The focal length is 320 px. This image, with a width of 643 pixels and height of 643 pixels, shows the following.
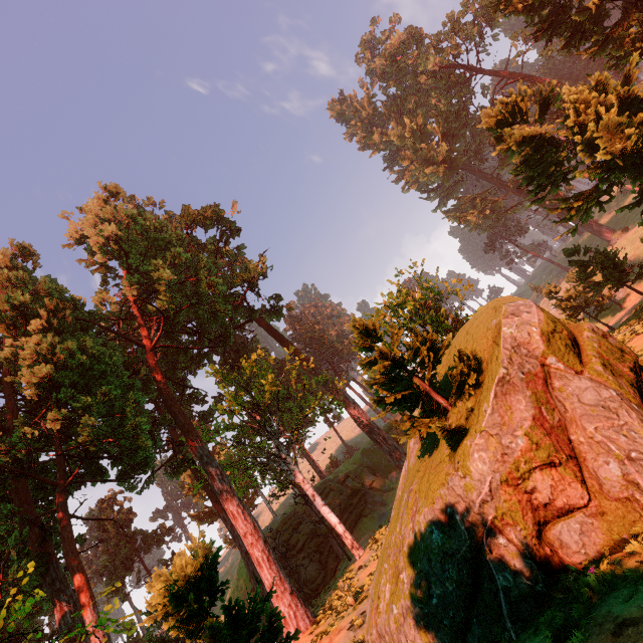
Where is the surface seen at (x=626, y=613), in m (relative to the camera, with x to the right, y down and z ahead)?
(3.48, 3.33, 3.67)

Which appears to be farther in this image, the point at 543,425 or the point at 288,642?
the point at 543,425

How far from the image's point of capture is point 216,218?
36.0 m

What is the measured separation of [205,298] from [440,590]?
24.2m

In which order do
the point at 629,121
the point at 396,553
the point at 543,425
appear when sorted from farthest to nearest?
1. the point at 629,121
2. the point at 396,553
3. the point at 543,425

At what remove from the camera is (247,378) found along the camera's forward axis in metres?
38.1

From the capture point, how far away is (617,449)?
5426mm

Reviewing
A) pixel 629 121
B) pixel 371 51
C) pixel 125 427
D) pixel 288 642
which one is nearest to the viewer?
pixel 288 642

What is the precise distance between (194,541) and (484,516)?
5.05m

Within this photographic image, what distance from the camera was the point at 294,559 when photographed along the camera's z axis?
102 ft

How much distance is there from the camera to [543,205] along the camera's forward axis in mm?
54938

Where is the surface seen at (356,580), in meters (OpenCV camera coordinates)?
(1.66, 12.38, 15.38)

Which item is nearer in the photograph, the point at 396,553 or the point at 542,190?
the point at 396,553

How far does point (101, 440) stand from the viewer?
1709 cm

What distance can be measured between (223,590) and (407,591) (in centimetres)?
502

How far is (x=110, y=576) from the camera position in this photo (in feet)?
131

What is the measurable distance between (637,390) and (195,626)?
8.54m

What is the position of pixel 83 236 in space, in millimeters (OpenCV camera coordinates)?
(-22149, -7914, 29969)

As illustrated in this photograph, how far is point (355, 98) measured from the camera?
244 feet

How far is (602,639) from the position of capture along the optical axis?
11.9ft

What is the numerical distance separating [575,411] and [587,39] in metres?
31.8

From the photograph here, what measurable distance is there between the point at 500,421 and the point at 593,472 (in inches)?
60.6

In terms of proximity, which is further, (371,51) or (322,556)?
(371,51)
